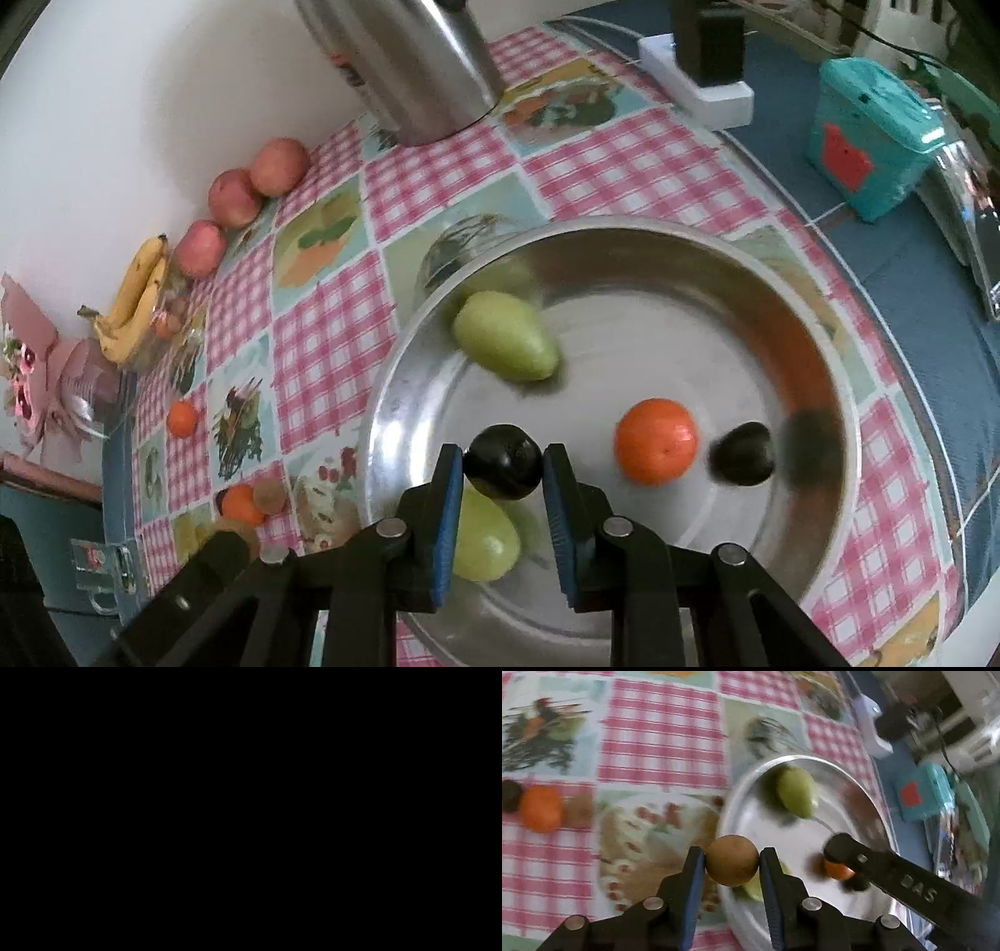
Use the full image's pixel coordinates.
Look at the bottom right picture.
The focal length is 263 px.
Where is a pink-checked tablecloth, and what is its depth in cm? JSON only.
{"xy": [660, 723], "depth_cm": 24.1}
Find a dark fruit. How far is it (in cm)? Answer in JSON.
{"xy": [509, 795], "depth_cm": 14.4}
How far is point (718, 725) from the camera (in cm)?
26.9
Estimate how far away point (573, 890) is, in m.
0.15
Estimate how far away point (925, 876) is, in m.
0.09
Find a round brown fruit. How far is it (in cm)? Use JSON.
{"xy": [732, 860], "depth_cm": 11.2}
